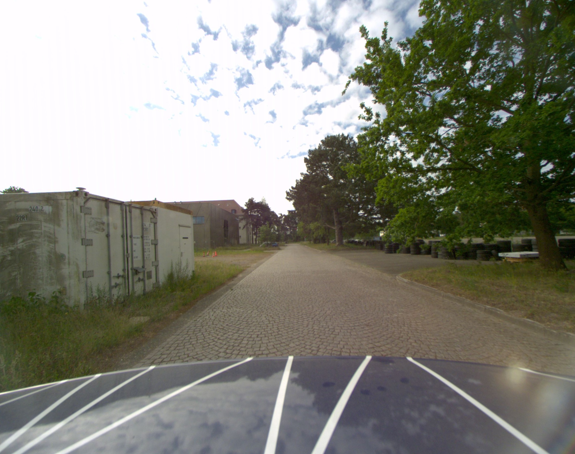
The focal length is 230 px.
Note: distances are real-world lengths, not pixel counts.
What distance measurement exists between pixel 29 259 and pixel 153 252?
2.55m

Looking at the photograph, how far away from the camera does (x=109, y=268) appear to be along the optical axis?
206 inches

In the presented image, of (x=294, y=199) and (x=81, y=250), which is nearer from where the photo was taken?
(x=81, y=250)

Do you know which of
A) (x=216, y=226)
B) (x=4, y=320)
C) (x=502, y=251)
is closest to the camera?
(x=4, y=320)

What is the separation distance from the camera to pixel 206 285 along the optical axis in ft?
24.7

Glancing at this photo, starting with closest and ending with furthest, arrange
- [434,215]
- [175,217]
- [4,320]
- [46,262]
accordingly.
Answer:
[4,320] → [46,262] → [175,217] → [434,215]

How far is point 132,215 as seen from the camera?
19.9 ft

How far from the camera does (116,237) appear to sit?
217 inches

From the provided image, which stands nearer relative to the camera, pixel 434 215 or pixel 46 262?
pixel 46 262

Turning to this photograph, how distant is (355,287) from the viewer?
25.7ft

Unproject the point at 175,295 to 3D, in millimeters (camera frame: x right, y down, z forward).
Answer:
(-3294, 2045, 6785)

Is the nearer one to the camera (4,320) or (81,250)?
(4,320)

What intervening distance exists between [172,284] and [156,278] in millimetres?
773

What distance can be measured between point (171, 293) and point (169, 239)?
1.84 m

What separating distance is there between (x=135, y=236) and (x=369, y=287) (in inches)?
286

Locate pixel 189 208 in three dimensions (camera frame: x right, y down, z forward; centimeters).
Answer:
(-2075, -389, 4969)

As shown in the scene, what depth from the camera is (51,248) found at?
4.48 meters

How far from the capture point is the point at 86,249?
183 inches

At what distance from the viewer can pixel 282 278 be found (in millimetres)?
9643

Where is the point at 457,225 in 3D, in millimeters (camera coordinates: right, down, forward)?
(7648, -68, 10197)

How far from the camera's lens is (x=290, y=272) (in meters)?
11.4

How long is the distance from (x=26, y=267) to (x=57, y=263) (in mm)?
593

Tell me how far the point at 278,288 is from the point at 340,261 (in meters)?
10.3
